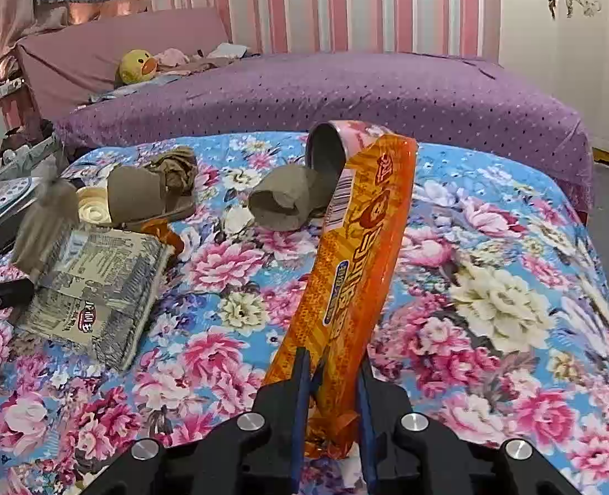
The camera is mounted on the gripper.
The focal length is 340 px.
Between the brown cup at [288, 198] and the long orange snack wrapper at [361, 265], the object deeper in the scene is the brown cup.
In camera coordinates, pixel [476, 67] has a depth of 1410 mm.
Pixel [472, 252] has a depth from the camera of 222 mm.
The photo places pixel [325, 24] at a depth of 2428 mm.
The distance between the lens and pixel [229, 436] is 68 mm.
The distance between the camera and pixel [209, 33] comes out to 2433 mm.
